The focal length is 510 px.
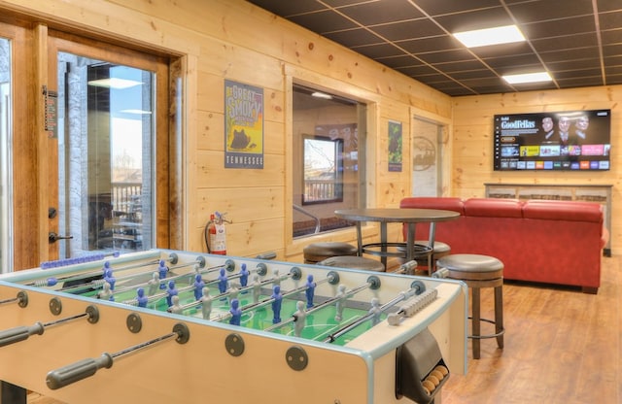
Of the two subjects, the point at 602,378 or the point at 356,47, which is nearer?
the point at 602,378

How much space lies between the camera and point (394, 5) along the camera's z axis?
161 inches

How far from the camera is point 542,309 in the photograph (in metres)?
4.37

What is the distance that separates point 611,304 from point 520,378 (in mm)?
2168

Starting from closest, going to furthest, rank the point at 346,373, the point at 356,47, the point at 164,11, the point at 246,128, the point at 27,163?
1. the point at 346,373
2. the point at 27,163
3. the point at 164,11
4. the point at 246,128
5. the point at 356,47

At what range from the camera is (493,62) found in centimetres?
612

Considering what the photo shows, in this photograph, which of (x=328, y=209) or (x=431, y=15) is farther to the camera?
(x=328, y=209)

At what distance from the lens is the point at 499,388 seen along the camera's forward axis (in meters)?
2.78

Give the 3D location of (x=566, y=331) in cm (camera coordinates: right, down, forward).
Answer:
(188, 95, 377)

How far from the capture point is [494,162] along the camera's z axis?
8.35 m

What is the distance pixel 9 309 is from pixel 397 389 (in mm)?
1285

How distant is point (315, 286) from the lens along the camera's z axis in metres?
1.80

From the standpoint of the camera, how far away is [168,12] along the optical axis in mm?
3318

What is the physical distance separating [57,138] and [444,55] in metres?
4.32

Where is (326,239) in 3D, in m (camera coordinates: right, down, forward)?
(0.15, 0.38, 5.17)

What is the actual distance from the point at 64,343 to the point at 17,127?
1609 mm

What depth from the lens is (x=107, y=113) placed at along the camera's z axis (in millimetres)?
3156

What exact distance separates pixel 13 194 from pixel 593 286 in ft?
15.9

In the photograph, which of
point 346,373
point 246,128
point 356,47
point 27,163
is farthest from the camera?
point 356,47

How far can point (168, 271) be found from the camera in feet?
7.15

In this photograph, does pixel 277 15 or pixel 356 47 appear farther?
pixel 356 47

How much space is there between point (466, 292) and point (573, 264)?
12.8ft

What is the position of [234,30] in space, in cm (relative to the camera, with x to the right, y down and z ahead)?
(-58, -130, 388)
